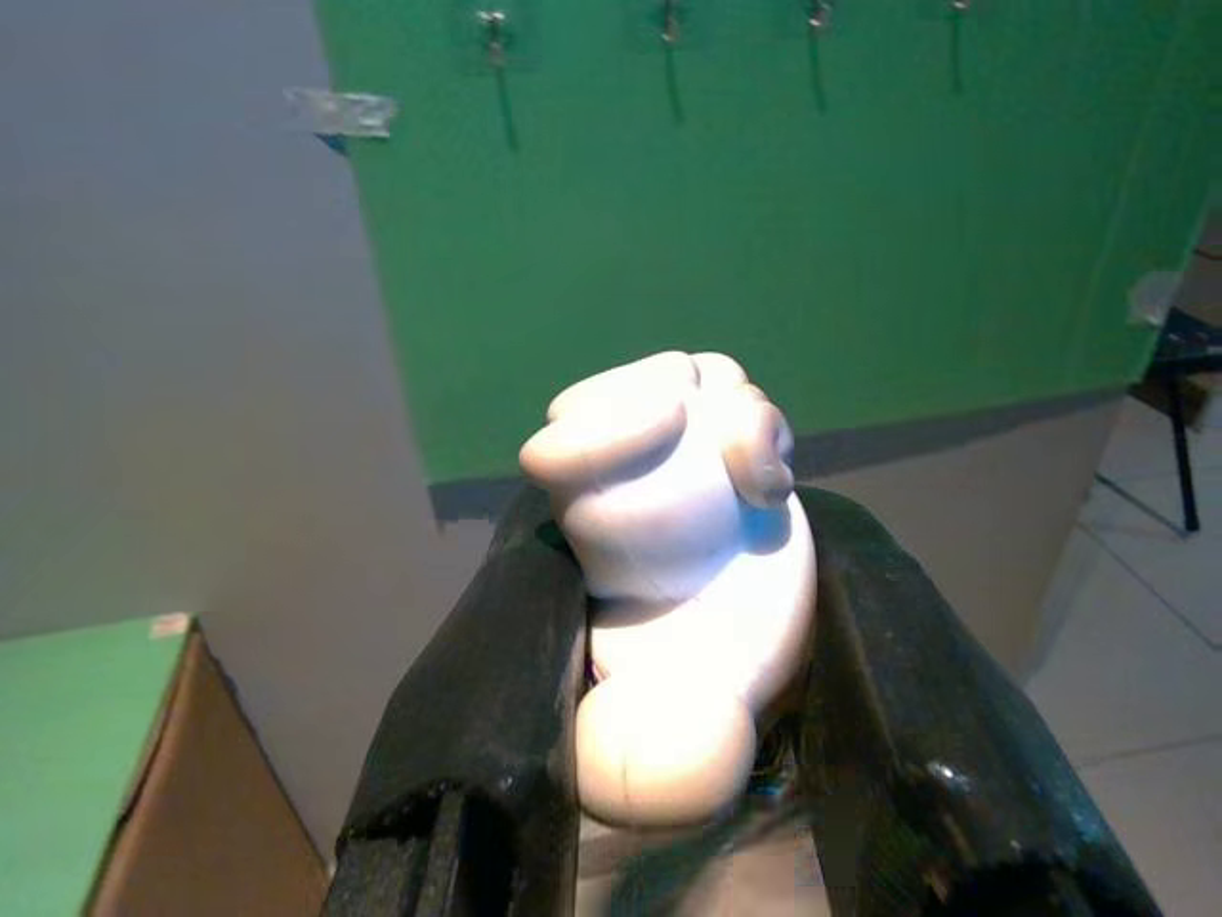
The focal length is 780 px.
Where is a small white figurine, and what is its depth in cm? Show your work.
Location: (659, 457)
Edges: (641, 360), (720, 808)
Size in pixels = sqrt((720 - 641)^2 + (808 - 360)^2) = 455 px
Physical size: about 4.3 cm
Distance = focal length * physical size / size in pixels = 780 * 4.3 / 455 = 7.4 cm
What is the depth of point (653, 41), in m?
0.394
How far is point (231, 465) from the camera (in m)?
0.493
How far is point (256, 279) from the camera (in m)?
0.421
